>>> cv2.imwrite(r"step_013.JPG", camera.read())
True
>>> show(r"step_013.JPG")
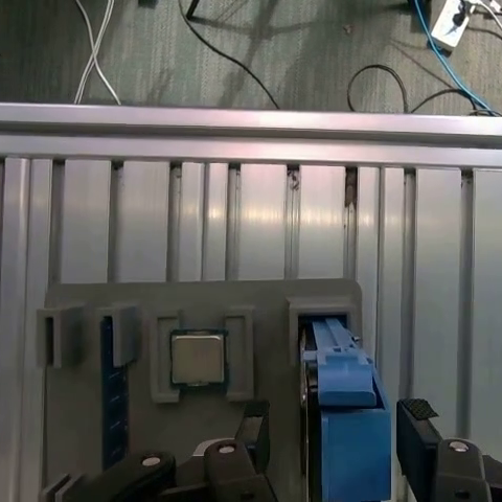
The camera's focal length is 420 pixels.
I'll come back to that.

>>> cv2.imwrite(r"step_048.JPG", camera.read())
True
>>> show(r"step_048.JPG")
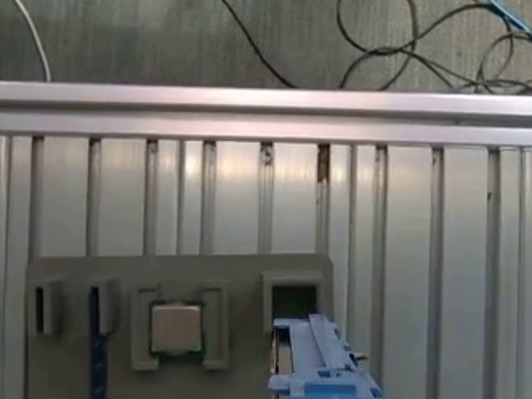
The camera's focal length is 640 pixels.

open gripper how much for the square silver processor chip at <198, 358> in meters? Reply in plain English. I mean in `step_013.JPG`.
About 0.033 m.
